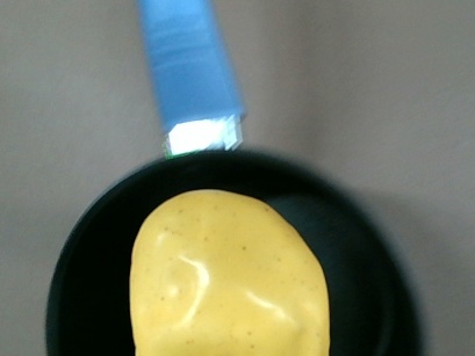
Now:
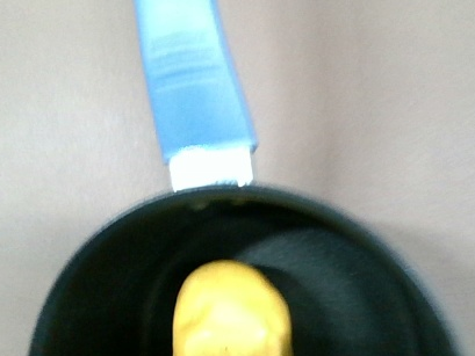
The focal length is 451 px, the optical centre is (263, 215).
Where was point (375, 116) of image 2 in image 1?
[355, 93]
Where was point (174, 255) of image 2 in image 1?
hidden
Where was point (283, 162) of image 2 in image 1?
[272, 135]
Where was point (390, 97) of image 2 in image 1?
[368, 76]
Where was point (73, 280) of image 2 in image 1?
[86, 232]
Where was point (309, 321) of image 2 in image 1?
hidden
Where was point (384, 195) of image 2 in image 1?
[362, 164]
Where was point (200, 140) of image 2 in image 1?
[194, 111]
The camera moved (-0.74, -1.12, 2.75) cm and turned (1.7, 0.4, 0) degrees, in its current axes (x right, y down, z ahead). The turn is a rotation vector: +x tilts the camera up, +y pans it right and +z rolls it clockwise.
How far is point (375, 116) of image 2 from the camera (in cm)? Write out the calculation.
In image 1: (355, 93)
Lens distortion: small
With the camera's turn undone = (355, 93) rotated by (-1.7, -0.4, 0) degrees = (351, 107)
Parallax in x = 351 - 375 = -24 px
Pixels from centre = 351 - 263 = 88 px
Depth = (focal length × move right - pixels from centre × move ahead) / parallax = (451 × (-0.74) - 88 × 2.75) / (-24) = (-333.74 - 242) / (-24) = -575.74 / (-24) = 24.0 cm
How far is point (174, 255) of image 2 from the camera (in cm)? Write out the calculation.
In image 1: hidden, so can't triangulate
Depth by eye ≈ 24.1 cm
